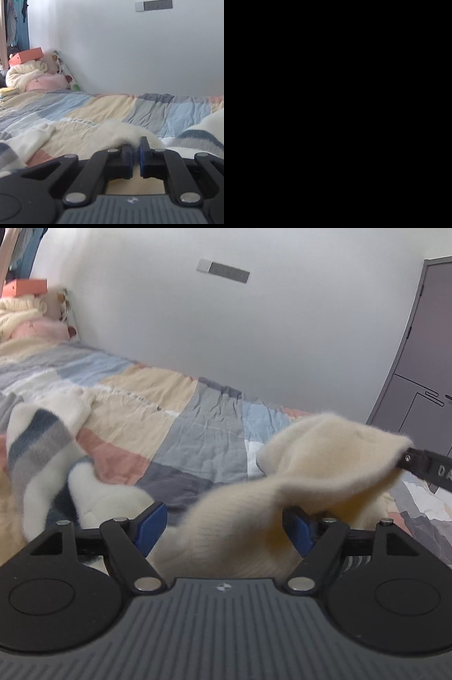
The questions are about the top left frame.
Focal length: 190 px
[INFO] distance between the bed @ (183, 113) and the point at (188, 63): 3.6 feet
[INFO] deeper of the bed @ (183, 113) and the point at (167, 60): The point at (167, 60)
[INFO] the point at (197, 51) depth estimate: 5.0 feet
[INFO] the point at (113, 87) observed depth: 6.5 feet
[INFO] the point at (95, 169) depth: 0.3 feet
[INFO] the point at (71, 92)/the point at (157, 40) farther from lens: The point at (157, 40)
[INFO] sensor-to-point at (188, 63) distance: 5.2 feet
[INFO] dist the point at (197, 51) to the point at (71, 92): 3.7 feet
